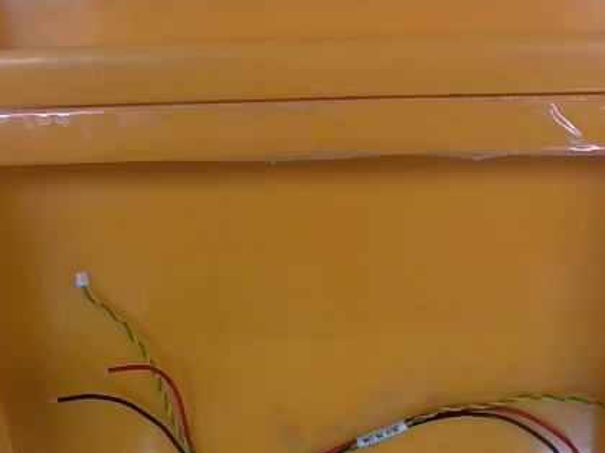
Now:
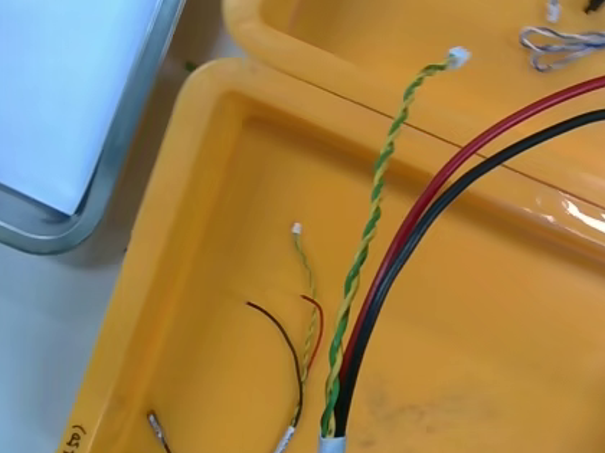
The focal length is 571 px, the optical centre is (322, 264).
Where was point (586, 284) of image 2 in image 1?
[489, 186]
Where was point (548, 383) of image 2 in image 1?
[495, 332]
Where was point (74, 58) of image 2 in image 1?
out of view
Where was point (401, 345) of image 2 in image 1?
[286, 363]
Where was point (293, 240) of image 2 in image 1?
[85, 295]
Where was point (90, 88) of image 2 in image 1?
out of view
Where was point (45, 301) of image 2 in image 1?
out of view
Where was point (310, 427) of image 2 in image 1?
out of view
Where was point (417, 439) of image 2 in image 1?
out of view
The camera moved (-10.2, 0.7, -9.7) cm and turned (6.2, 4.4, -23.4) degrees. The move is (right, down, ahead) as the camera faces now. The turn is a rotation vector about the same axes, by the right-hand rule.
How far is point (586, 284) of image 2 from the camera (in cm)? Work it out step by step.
Same point in image 1: (489, 186)
Lens distortion: small
With the camera's turn undone = (489, 186) rotated by (-6.2, -4.4, 23.4) degrees = (448, 310)
Parallax in x = 448 - 586 = -138 px
Pixels from centre = 448 - 322 = 126 px
Depth = (focal length * move right - pixels from centre * move ahead) / parallax = (571 * (-10.2) - 126 * (-9.7)) / (-138) = (-5824.2 - (-1222.2)) / (-138) = -4602 / (-138) = 33.3 cm
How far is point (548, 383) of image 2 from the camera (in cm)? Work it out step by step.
Same point in image 1: (495, 332)
Lens distortion: small
With the camera's turn undone = (495, 332) rotated by (-6.2, -4.4, 23.4) degrees = (399, 448)
Parallax in x = 399 - 548 = -149 px
Pixels from centre = 399 - 322 = 77 px
Depth = (focal length * move right - pixels from centre * move ahead) / parallax = (571 * (-10.2) - 77 * (-9.7)) / (-149) = (-5824.2 - (-746.9)) / (-149) = -5077.3 / (-149) = 34.1 cm
